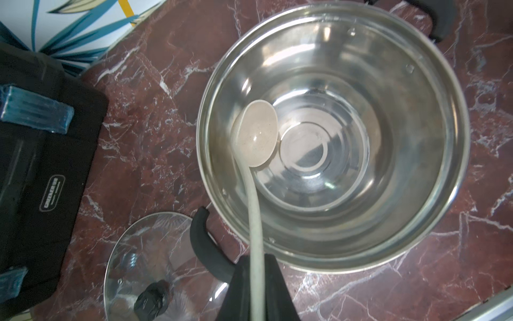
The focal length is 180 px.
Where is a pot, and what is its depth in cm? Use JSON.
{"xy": [358, 179], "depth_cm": 27.3}
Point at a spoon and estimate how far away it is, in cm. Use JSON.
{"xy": [253, 135], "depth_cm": 25.7}
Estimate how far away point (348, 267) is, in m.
0.16
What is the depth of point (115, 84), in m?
0.39
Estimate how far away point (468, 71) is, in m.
0.27
